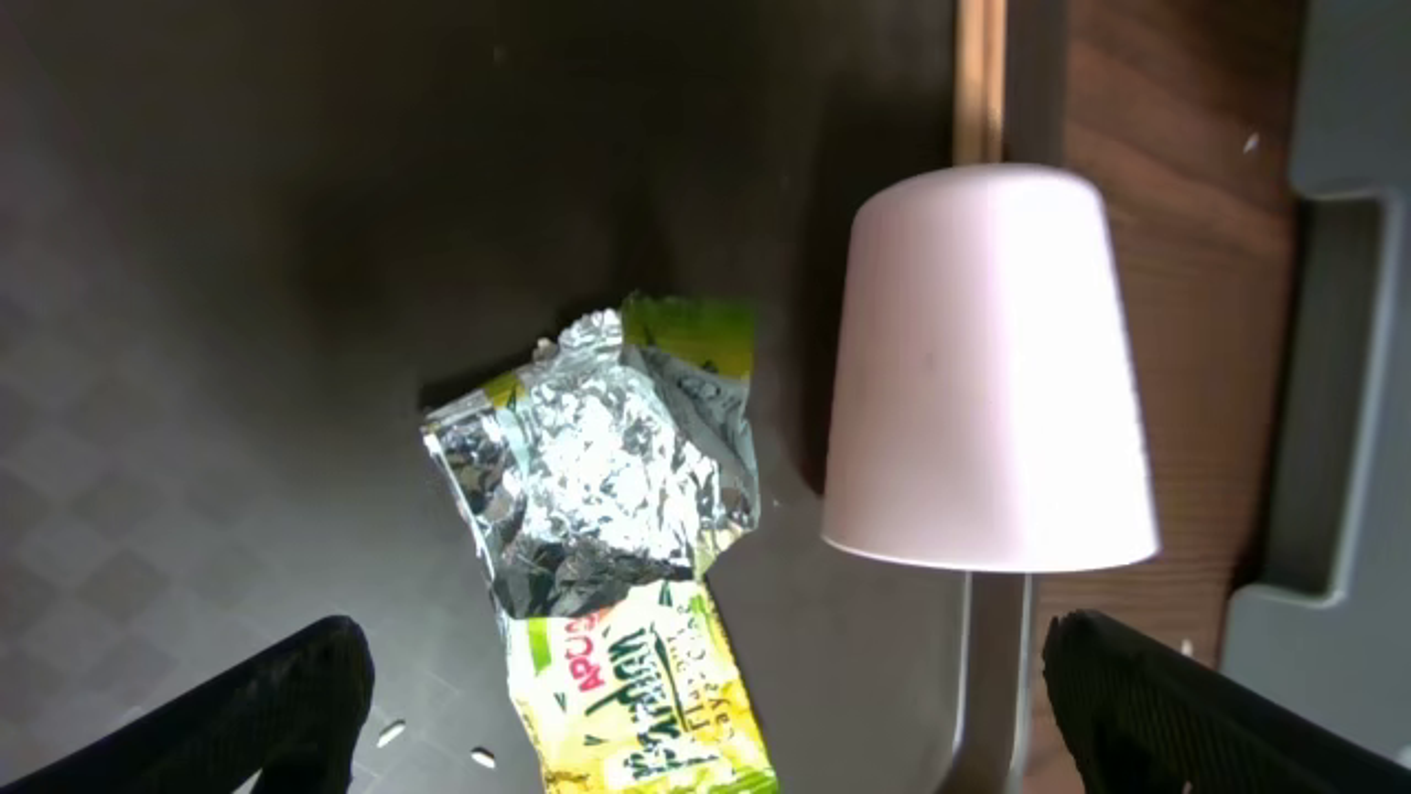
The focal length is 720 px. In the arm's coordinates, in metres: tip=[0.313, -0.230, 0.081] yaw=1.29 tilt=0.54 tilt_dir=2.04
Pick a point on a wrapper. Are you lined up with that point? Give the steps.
Wrapper: at (596, 451)
Where the gripper would land: (579, 521)
Gap right in the image ≈ 0.003 m
Gap up in the image ≈ 0.016 m
Image right, in the arm's axes = (cos(yaw), sin(yaw)) = (cos(1.29), sin(1.29)) = (0.277, 0.961)
Image up, in the arm's axes = (-sin(yaw), cos(yaw)) = (-0.961, 0.277)
Move = gap right × image right + gap up × image up = 0.003 × (0.277, 0.961) + 0.016 × (-0.961, 0.277) = (-0.015, 0.007) m
Target = tip + move = (0.313, -0.230) + (-0.015, 0.007) = (0.298, -0.223) m
Length of the move = √((-0.015)² + 0.007²) = 0.017 m
Lined up (within 0.02 m)? 0.017 < 0.02, so yes
